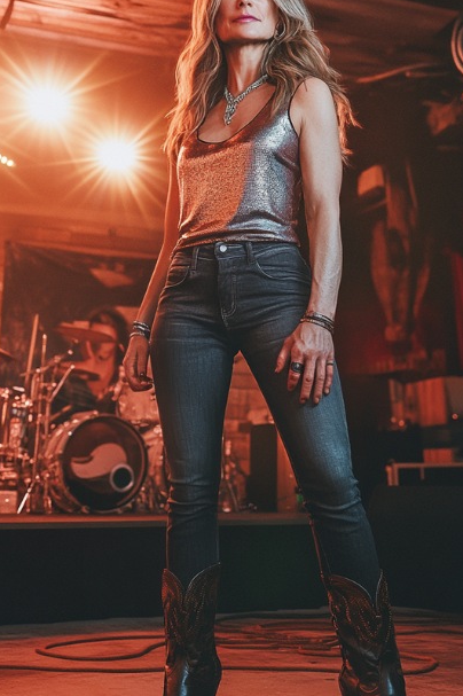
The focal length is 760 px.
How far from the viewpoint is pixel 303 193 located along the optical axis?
1640mm

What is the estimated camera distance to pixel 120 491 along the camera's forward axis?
5500 mm

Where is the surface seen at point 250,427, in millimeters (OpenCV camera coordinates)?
(175, 729, 7057)

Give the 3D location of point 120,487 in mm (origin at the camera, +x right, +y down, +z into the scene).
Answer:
(-799, 1008, 5519)

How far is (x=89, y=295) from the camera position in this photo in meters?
8.03

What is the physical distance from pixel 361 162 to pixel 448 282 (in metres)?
0.96

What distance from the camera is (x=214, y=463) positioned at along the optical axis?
161 centimetres

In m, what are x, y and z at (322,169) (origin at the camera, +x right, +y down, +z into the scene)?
(0.19, -0.37, 1.56)

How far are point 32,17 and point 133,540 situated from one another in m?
3.07

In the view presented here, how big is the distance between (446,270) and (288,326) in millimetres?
2841

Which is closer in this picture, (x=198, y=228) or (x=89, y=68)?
(x=198, y=228)

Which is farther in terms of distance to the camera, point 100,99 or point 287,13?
point 100,99

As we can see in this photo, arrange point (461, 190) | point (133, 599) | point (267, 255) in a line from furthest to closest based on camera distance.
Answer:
1. point (461, 190)
2. point (133, 599)
3. point (267, 255)

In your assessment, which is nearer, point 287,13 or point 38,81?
point 287,13

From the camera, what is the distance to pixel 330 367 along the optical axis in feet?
4.86

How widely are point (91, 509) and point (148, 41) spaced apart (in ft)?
10.4

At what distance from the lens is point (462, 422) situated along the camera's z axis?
6629 millimetres

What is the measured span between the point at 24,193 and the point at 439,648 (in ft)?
21.6

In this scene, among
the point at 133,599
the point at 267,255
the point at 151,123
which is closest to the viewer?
the point at 267,255

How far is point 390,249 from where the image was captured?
4.29 m

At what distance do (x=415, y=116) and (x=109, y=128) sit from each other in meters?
2.77

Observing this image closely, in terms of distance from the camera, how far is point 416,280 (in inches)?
164

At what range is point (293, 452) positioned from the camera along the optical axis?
4.88ft
